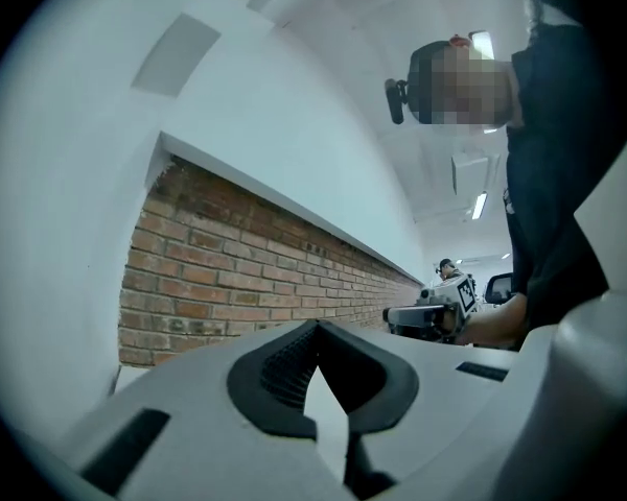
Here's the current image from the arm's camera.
Prompt: Need to know how much deeper the spot at (237, 315) is than the spot at (433, 339). I need it in millimeters. Tell me briefly.
Response: 317 millimeters farther.

Prompt: Camera-to-spot at (454, 219) range in millimeters? Tell me briefly.
Response: Depth: 3136 millimeters.

Prompt: What's the distance to the spot at (385, 137) from the camera position in millimeters? Answer in a sentence.
Response: I'd estimate 1926 millimeters.

Prompt: In this photo, does the spot at (425, 296) lie less than 200 millimeters from the point the shot was taken from? Return a boolean.
Response: false

Prompt: Please report the distance between the lens and the spot at (374, 221). I need it in millimeters. Answer in a sentence.
Response: It's about 1252 millimeters away.

Prompt: How far is the spot at (202, 267) from where the picture was taken in millimeters? Answer in a sentence.
Response: That's 474 millimeters.

Prompt: Estimate how far the spot at (237, 315) lies from the spot at (374, 221) in the physical scene. I need it in millimeters. Tell me briefly.
Response: About 1172 millimeters apart.

